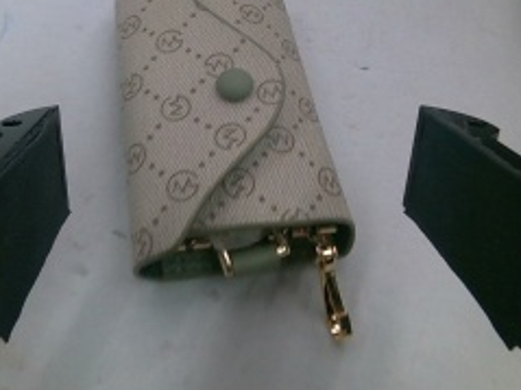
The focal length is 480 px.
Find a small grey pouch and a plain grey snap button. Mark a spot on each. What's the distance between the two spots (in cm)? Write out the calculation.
Small grey pouch: at (236, 199), depth ≈ 12.0 cm
Plain grey snap button: at (234, 81), depth ≈ 13.2 cm
Offset across the image ≈ 3.1 cm
Depth offset = 13.2 - 12.0 = 1.2 cm
Total distance = sqrt(offset across the image^2 + depth offset^2) = sqrt(3.1^2 + 1.2^2) = 3.3 cm
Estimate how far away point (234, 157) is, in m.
0.122
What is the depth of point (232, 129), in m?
0.126
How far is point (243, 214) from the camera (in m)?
0.119
